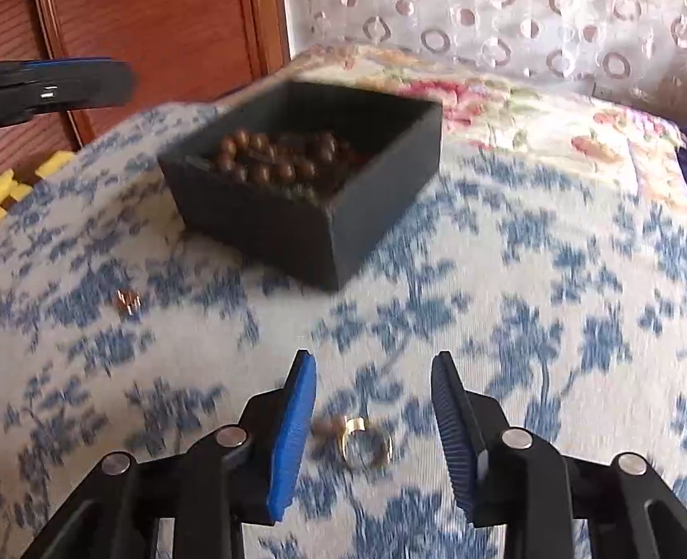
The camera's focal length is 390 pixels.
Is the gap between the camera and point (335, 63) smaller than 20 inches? No
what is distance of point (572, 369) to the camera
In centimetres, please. Around 15.5 centimetres
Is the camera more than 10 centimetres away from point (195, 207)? Yes
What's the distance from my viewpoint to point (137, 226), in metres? Around 0.258 metres
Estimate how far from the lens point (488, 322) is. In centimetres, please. Around 17.8 centimetres
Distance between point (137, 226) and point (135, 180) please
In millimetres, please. Around 74 millimetres
